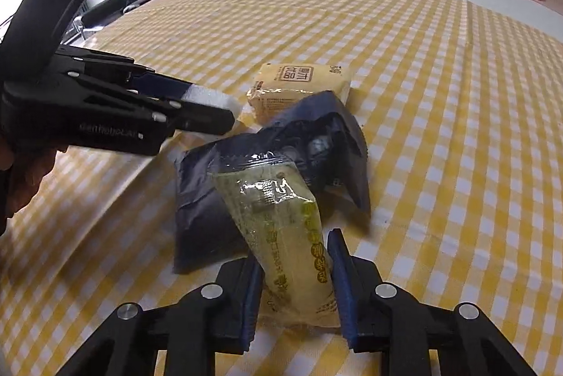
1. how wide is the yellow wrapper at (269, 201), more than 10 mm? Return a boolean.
true
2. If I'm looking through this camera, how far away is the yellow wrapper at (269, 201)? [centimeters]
9.6 cm, roughly.
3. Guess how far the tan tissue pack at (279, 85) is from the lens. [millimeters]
The depth is 188 mm.
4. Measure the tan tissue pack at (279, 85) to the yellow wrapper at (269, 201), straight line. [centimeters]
I get 11.5 cm.
